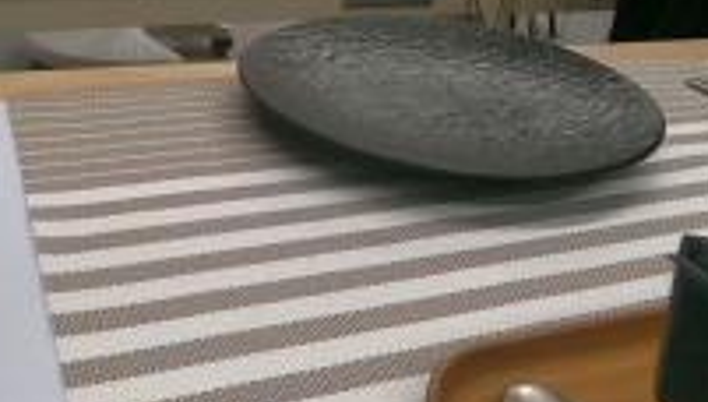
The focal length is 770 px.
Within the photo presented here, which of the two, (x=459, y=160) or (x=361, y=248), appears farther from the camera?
(x=459, y=160)

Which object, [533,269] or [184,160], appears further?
[184,160]

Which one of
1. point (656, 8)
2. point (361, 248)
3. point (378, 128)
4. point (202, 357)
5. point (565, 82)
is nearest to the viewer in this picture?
point (202, 357)

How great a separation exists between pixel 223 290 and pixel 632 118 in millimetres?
232

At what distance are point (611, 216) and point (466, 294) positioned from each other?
0.098 meters

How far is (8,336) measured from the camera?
0.218 m

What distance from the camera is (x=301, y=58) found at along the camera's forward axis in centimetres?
41.7

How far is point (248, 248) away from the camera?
27.9cm

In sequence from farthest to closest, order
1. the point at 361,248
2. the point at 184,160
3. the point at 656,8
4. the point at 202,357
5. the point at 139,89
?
1. the point at 656,8
2. the point at 139,89
3. the point at 184,160
4. the point at 361,248
5. the point at 202,357

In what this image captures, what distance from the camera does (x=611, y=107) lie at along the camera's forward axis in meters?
0.405

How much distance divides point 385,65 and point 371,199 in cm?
13.8

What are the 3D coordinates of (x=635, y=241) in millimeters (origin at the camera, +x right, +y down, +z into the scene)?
(110, 16, 323)

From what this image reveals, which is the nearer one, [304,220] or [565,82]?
[304,220]

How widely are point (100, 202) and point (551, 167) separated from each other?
18.6 centimetres

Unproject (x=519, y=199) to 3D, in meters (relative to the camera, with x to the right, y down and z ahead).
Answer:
(0.069, -0.001, 0.342)

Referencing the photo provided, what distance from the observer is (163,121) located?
366 mm

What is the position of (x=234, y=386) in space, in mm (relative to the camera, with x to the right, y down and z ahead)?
(-35, 53, 216)

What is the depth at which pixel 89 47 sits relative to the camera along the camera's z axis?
6.091 ft

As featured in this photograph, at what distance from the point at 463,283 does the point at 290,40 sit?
0.677 feet

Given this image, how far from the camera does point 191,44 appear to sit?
2.127 meters

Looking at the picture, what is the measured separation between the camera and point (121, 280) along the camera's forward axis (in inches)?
9.87

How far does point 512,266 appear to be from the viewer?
11.57 inches

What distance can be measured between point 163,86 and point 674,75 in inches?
12.87
